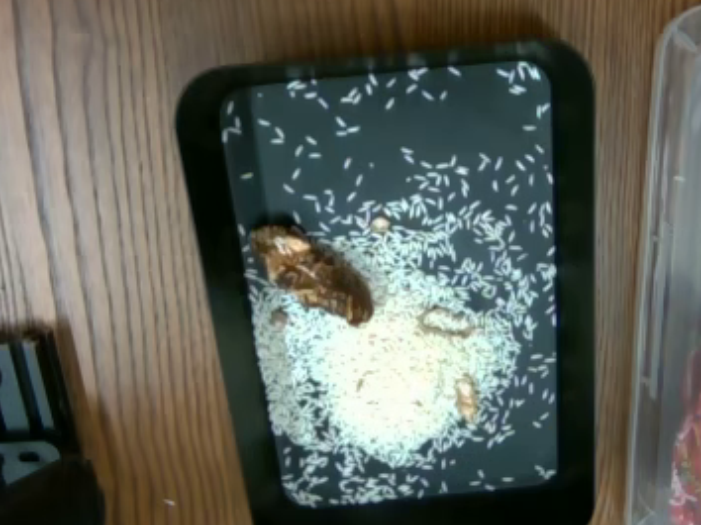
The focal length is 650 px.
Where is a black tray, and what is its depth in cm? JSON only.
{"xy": [531, 514], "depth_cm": 39.4}
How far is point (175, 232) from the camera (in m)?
0.336
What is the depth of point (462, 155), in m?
0.326
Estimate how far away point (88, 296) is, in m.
0.344
